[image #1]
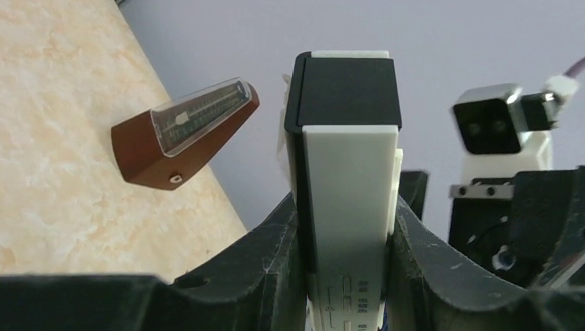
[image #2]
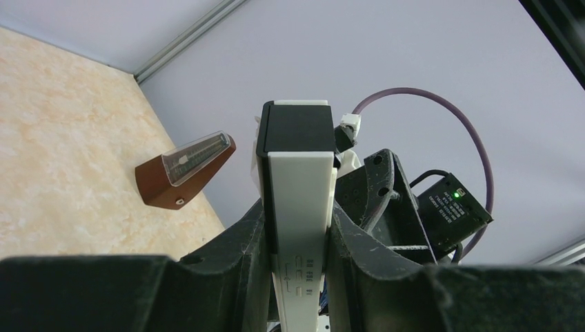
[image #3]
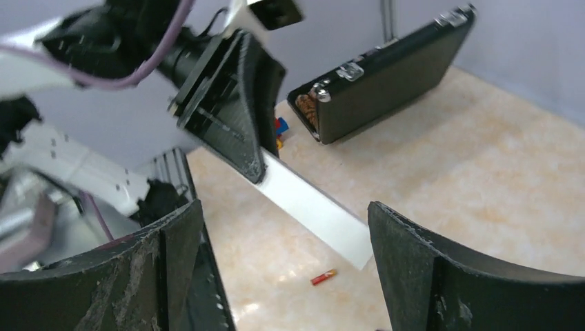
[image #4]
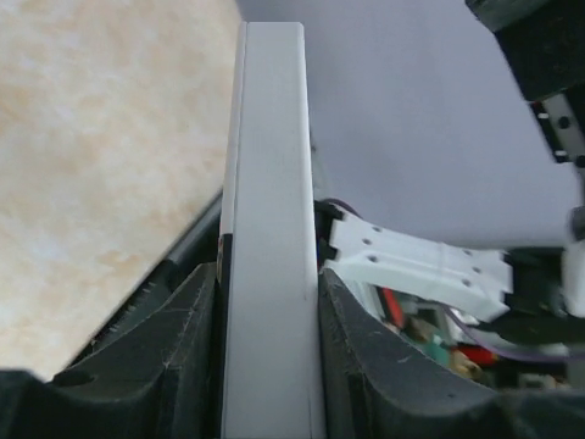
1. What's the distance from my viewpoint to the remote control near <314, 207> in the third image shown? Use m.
Roughly 0.22 m.
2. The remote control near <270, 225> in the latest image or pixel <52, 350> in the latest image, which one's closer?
The remote control near <270, 225> in the latest image is in front.
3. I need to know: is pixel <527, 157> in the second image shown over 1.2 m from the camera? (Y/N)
N
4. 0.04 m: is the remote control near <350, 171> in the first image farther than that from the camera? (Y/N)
Y
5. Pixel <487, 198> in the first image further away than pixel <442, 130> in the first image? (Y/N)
N
